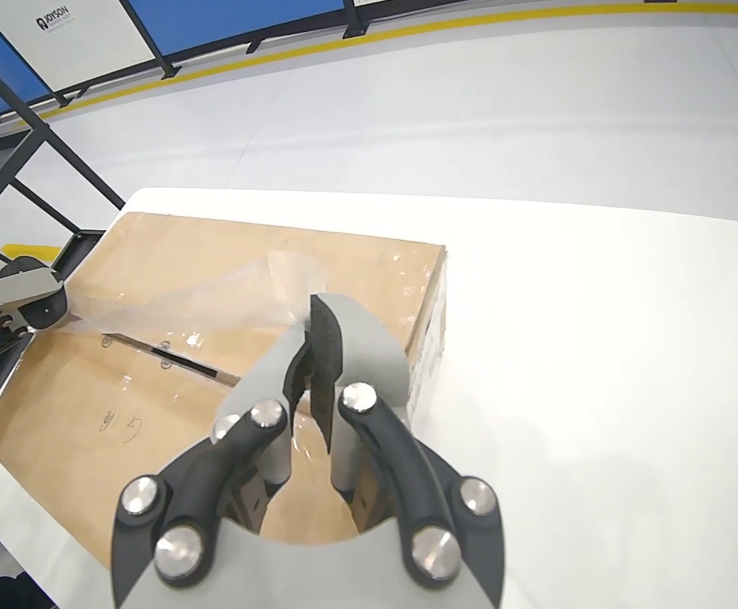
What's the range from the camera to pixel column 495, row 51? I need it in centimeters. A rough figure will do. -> 153
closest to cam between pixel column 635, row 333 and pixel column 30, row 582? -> pixel column 635, row 333
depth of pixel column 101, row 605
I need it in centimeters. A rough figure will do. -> 29
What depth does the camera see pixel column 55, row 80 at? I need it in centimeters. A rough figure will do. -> 226
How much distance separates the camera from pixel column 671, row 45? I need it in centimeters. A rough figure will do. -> 137
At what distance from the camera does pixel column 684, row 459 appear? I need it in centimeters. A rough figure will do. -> 28
